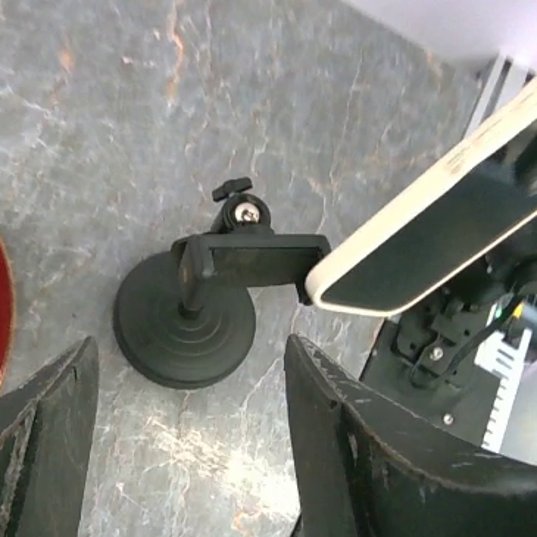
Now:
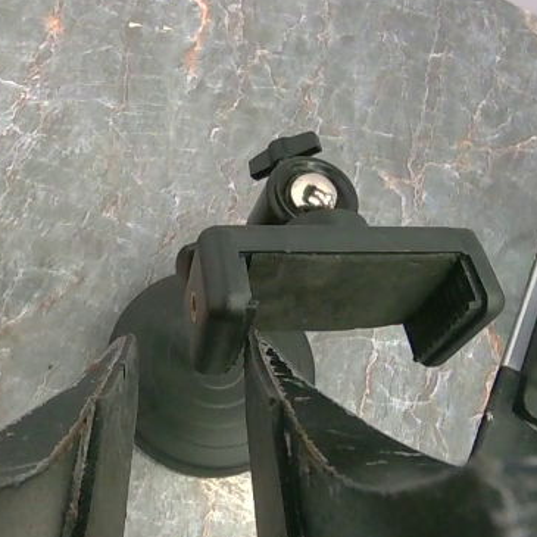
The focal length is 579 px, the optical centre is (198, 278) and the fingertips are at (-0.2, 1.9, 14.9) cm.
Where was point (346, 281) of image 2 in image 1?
[261, 261]
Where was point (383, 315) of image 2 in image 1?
[282, 278]
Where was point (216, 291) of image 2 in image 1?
[197, 268]
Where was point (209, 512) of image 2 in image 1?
[183, 412]
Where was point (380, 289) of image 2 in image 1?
[279, 265]
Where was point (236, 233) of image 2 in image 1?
[206, 238]
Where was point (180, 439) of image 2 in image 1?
[167, 363]
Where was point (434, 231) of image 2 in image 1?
[305, 236]
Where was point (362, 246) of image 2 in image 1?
[268, 244]
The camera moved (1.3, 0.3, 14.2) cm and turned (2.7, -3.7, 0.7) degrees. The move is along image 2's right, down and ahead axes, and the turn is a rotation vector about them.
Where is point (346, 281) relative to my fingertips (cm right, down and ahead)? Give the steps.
Same point in image 1: (261, 261)
Lens distortion: small
Without the rotation = (261, 261) rotated by (-2.7, 3.7, -0.7) degrees = (299, 287)
Disparity in x = 299 − 346 = -47 px
Pixels from centre = 299 − 198 = 101 px
Depth = (focal length × move right − pixels from centre × move ahead) ÷ disparity = (579 × 1.3 − 101 × 14.2) ÷ (-47) = (752.7 − 1434.2) ÷ (-47) = -681.5 ÷ (-47) = 14.5 cm
Right of the camera = (x − centre x) × depth ÷ focal length = (346 − 198) × 14.5 ÷ 579 = 3.7 cm
Down from the camera = (y − centre y) × depth ÷ focal length = (281 − 278) × 14.5 ÷ 579 = 0.1 cm
From the fingertips = (right, down, depth) − fingertips = (3.7, 0.1, 14.5) − (-0.2, 1.9, 14.9) = (3.9, -1.8, -0.4) cm
Between the fingers? maybe
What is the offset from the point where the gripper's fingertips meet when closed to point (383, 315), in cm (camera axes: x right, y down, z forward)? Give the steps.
Same point in image 1: (282, 278)
Lens distortion: small
Without the rotation = (282, 278) rotated by (-2.7, 3.7, -0.7) degrees = (321, 304)
Disparity in x = 321 − 383 = -62 px
Pixels from centre = 321 − 198 = 123 px
Depth = (focal length × move right − pixels from centre × move ahead) ÷ disparity = (579 × 1.3 − 123 × 14.2) ÷ (-62) = (752.7 − 1746.6) ÷ (-62) = -993.9 ÷ (-62) = 16.0 cm
Right of the camera = (x − centre x) × depth ÷ focal length = (383 − 198) × 16.0 ÷ 579 = 5.1 cm
Down from the camera = (y − centre y) × depth ÷ focal length = (315 − 278) × 16.0 ÷ 579 = 1.0 cm
From the fingertips = (right, down, depth) − fingertips = (5.1, 1.0, 16.0) − (-0.2, 1.9, 14.9) = (5.3, -0.9, 1.1) cm
Between the fingers? no
